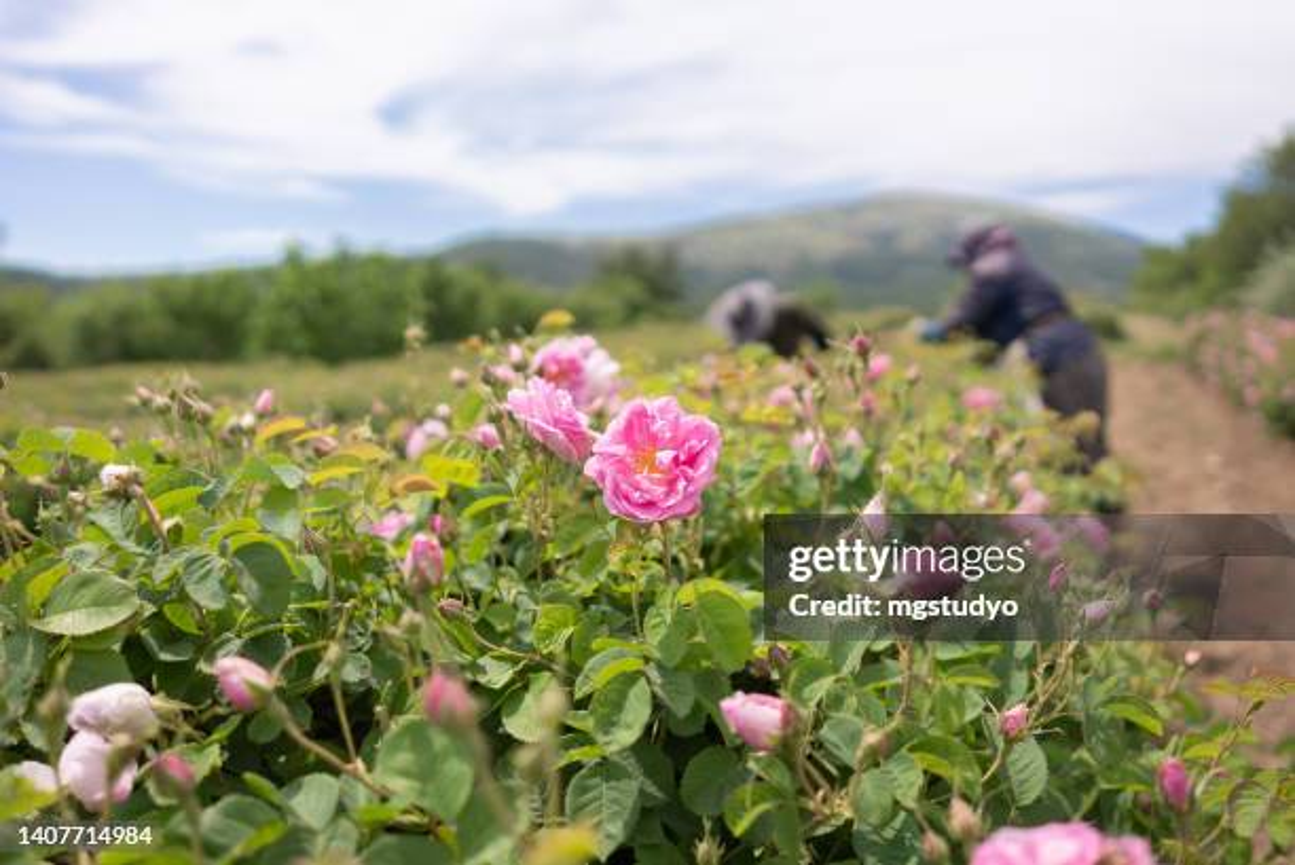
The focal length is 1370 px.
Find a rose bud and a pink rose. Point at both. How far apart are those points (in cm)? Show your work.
Rose bud: at (115, 711), depth ≈ 58.2 cm
Pink rose: at (654, 462), depth ≈ 69.3 cm
Difference in the image plane ≈ 25.2 cm
Depth difference = 69.3 - 58.2 = 11.1 cm
Total distance = √(difference in the image plane² + depth difference²) = √(25.2² + 11.1²) = 27.5 cm
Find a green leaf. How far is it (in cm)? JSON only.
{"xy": [87, 603], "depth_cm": 65.0}
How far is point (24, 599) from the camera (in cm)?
65.4
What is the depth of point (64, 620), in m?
0.642
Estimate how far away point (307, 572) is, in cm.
72.7
